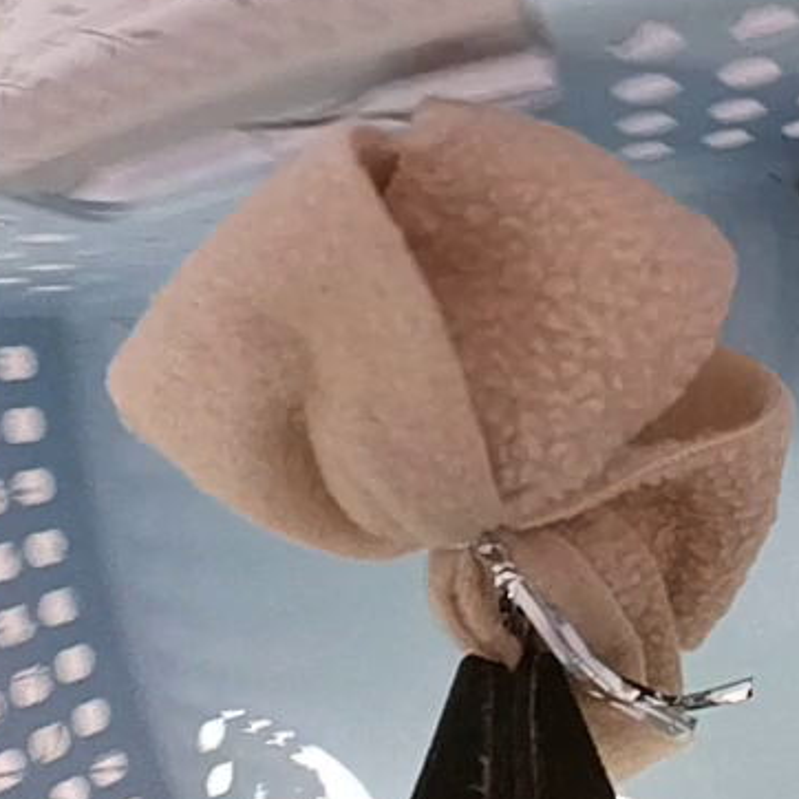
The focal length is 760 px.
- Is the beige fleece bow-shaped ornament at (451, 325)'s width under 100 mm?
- Yes
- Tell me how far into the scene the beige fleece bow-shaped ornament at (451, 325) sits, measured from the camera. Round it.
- That's 7 cm.
